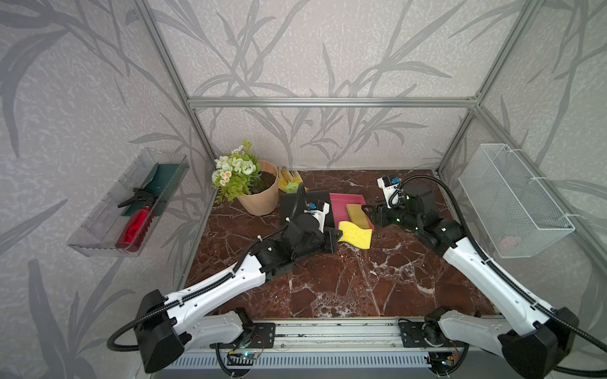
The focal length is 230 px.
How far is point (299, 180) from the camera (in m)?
1.178
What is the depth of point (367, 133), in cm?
110.2
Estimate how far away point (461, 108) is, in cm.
99.6
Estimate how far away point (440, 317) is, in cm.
64.9
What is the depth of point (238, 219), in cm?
103.9
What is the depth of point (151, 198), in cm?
67.0
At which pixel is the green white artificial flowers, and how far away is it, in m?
(234, 173), 0.813 m
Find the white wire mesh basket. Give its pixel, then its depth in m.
(526, 223), 0.619 m
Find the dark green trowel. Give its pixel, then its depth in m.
(164, 176), 0.760 m
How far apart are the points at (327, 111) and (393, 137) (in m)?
0.351
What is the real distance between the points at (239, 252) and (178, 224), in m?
0.272
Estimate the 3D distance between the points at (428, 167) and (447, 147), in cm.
14.3
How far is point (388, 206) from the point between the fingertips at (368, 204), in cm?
10.5
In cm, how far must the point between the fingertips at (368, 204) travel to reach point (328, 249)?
21.5
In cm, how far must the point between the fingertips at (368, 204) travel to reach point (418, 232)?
22.1
